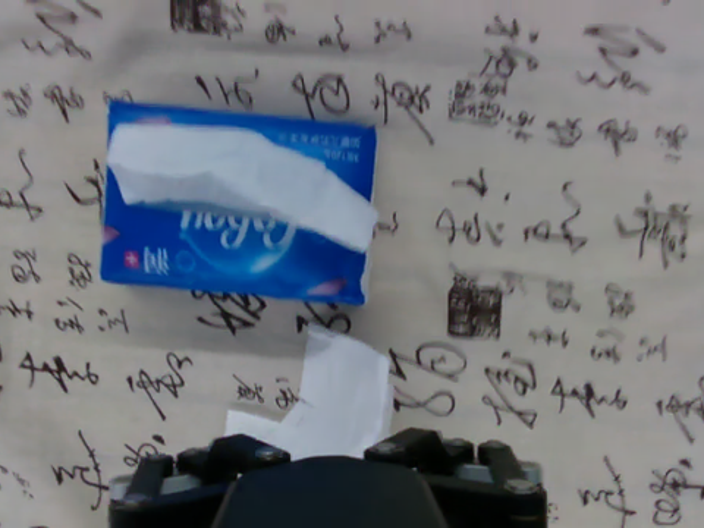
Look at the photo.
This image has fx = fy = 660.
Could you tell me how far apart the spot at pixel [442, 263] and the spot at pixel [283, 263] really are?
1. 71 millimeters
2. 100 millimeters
2
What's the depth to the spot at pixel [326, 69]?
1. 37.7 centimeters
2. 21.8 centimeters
1
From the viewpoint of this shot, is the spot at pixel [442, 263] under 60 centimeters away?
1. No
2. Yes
2
